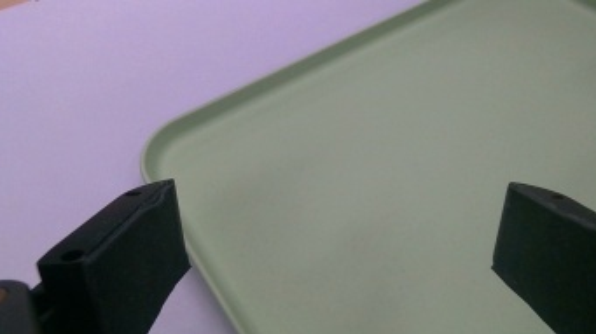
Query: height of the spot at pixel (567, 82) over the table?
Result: Its height is 0.0 centimetres.
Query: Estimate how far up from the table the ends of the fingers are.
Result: The drop is 8.6 centimetres.
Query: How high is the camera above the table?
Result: The camera is at 18.5 centimetres.
